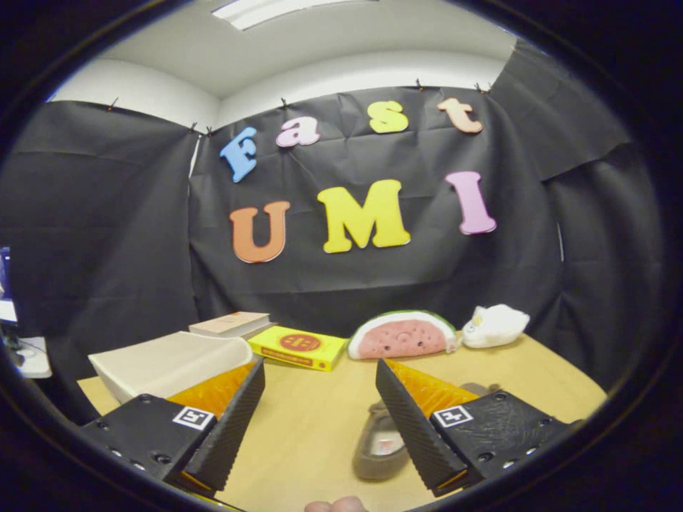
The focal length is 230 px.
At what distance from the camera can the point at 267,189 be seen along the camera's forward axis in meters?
1.07

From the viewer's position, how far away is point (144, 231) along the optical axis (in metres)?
0.84

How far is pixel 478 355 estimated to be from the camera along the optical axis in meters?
0.47

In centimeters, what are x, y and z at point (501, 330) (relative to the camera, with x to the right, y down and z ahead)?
(42.8, 22.1, 46.5)

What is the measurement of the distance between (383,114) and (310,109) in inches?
16.72

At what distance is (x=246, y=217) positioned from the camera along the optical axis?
42.58 inches

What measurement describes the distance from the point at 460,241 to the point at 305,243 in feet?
2.14

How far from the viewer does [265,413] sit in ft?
1.03

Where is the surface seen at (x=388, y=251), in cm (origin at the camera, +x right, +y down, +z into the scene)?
(18.6, -2.1, 90.5)

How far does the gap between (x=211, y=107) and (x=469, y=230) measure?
7.107 ft

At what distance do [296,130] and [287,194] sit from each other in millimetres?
434

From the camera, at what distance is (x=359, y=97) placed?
94.3 cm

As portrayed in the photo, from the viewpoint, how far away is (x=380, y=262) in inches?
35.71

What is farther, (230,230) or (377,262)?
(230,230)

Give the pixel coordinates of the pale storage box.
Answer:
(167,366)

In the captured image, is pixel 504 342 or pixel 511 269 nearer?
pixel 504 342

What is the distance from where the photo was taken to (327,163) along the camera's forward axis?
3.224 ft
